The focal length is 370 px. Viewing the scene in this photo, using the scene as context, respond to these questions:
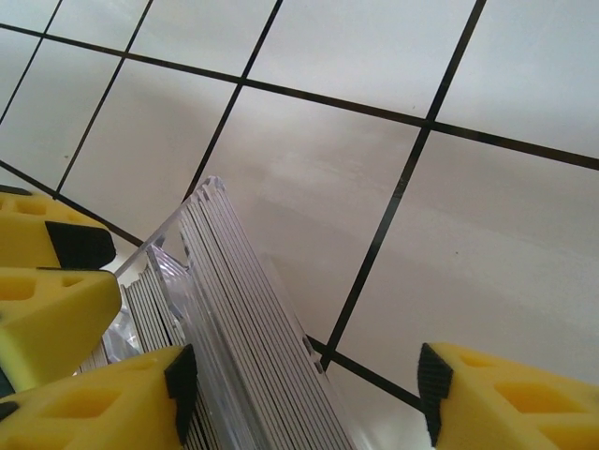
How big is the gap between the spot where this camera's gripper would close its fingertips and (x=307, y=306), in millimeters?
60

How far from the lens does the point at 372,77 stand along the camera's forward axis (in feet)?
0.541

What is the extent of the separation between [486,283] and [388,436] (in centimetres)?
6.4

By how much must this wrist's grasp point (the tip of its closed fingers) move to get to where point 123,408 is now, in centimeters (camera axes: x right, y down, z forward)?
(-3.2, -0.4, -3.0)

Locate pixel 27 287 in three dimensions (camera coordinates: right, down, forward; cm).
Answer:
(-7.6, 1.6, 10.3)

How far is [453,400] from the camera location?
2.89 inches

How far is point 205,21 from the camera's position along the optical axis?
21.5 centimetres

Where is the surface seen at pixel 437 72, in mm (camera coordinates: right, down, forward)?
(58, -65, 153)

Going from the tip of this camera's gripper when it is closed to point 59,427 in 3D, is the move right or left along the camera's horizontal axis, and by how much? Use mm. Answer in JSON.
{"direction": "left", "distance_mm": 40}

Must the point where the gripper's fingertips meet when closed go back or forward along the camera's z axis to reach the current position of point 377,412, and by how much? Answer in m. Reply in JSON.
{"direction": "forward", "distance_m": 0.041}

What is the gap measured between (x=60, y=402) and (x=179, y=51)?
0.206 meters

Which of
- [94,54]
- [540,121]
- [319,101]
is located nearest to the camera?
[540,121]

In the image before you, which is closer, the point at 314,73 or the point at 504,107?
the point at 504,107

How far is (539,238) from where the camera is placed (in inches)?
4.98

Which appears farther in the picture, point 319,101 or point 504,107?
point 319,101

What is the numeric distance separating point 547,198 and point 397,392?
0.087 m

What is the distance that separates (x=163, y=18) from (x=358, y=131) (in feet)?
0.520

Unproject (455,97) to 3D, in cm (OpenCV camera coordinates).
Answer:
(6.3, -5.3, 14.8)

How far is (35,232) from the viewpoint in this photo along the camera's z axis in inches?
5.15

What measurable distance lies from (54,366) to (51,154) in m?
0.193

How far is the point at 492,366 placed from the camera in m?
0.076

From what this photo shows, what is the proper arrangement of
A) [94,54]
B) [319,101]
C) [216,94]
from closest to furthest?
1. [319,101]
2. [216,94]
3. [94,54]

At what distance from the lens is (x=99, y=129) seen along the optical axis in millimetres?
230

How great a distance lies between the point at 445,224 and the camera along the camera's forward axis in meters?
0.139

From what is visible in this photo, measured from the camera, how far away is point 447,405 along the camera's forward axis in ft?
0.251

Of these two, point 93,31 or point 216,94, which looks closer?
point 216,94

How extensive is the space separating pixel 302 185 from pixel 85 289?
0.310 feet
